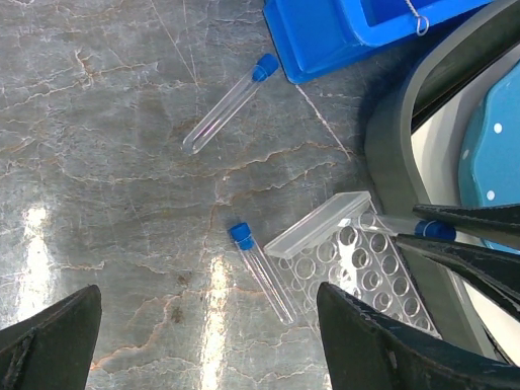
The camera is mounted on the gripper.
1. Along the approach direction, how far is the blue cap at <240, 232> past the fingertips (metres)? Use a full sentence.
The along-axis distance from the fingertips to the blue cap at <240, 232> works out to 0.098 m.
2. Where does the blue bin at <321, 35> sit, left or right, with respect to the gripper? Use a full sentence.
Aligning the TCP with the blue bin at <321, 35> requires a shift to the right.
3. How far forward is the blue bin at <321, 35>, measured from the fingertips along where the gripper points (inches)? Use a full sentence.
The approach depth from the fingertips to the blue bin at <321, 35> is about 6.4 in.
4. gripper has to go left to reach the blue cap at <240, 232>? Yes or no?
no
